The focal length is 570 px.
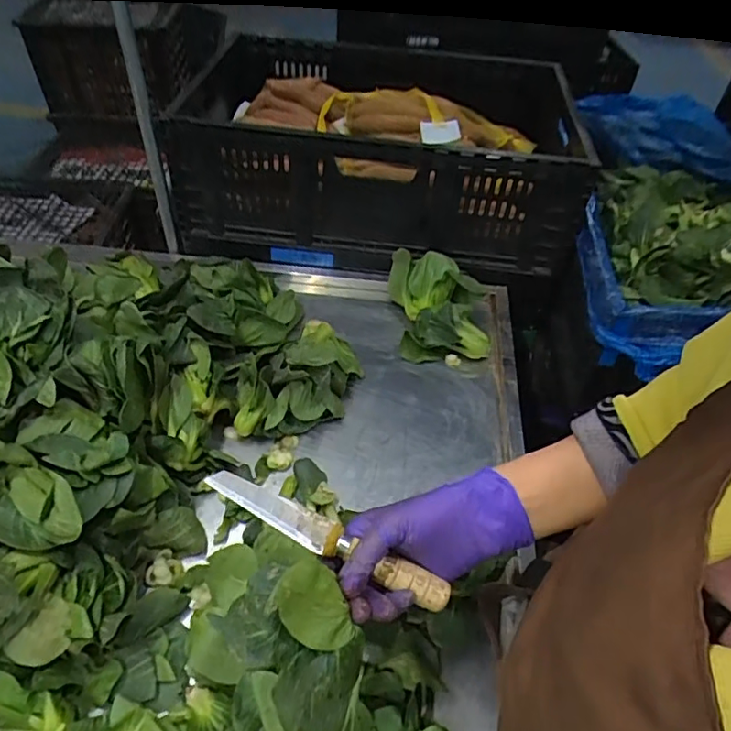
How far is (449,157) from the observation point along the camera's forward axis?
77.7 centimetres

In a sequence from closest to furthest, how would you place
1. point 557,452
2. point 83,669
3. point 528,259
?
1. point 557,452
2. point 83,669
3. point 528,259

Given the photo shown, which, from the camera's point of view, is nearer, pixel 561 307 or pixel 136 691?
pixel 136 691

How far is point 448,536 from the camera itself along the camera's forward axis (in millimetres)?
426

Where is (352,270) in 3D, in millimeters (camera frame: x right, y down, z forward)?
(-21, -151, 907)

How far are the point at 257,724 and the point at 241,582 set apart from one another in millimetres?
116

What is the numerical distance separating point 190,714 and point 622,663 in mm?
405

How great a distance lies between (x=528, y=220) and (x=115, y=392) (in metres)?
0.633

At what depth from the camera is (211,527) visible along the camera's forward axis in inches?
24.77

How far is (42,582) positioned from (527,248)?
0.753 m

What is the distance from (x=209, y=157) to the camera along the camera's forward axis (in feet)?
2.596

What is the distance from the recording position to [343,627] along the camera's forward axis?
1.297 ft

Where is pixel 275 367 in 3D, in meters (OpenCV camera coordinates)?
(-0.110, 0.003, 0.693)

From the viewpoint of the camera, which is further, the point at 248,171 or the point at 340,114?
the point at 340,114

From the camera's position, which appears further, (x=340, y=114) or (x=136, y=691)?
(x=340, y=114)

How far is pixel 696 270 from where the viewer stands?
0.839 metres

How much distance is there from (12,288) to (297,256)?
429 millimetres

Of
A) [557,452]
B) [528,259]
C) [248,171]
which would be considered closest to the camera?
[557,452]

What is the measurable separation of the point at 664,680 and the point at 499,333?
65.8 cm

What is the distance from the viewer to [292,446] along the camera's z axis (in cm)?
69.5

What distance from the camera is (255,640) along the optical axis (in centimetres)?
39.0

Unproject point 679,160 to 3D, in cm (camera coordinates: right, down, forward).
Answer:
(61.2, -40.0, 111.3)

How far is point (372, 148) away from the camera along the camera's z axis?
77.9cm
